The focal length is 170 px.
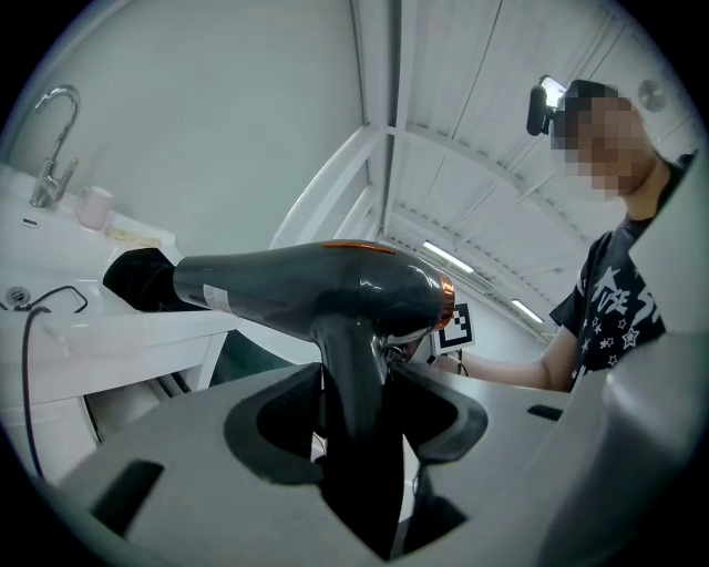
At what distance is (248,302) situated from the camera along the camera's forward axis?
10.9 cm

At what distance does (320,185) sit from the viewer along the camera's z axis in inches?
51.94

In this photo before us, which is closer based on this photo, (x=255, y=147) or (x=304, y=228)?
(x=255, y=147)

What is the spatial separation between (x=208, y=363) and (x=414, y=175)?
2.891 meters

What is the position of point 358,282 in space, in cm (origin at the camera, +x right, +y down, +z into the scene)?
(0.3, 0.0, 9.7)

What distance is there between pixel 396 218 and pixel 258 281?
3740 mm

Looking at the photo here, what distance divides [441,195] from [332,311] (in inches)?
114.03

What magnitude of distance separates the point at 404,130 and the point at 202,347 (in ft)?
7.460

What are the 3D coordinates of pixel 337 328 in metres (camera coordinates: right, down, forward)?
(-0.010, 0.028, 0.098)

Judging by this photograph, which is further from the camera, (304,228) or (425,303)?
(304,228)

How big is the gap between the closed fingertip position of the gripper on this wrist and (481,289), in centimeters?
498.9

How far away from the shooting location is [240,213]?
0.876m

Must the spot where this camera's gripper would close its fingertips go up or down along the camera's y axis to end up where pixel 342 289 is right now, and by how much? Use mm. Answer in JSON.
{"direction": "up", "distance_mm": 49}

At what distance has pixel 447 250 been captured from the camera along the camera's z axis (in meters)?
3.219

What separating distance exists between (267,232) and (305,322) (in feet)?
4.365

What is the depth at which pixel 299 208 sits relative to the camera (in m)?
1.301

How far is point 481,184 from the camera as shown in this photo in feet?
5.425

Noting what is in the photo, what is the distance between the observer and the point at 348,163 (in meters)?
1.344

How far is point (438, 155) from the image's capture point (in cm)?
165.0

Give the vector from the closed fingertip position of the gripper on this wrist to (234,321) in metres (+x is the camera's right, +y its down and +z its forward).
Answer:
(-0.310, 0.046, 0.257)

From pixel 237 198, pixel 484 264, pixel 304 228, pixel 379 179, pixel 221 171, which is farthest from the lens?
pixel 484 264

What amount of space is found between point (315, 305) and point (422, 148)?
2470mm

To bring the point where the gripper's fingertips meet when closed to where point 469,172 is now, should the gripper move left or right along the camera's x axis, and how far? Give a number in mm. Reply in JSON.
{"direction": "right", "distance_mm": 1419}

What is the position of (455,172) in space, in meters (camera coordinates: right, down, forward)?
(1.313, -1.422, 1.727)

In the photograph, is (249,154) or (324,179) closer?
(249,154)

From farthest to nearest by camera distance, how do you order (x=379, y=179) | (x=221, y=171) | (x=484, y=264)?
(x=484, y=264), (x=379, y=179), (x=221, y=171)

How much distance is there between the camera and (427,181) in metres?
2.145
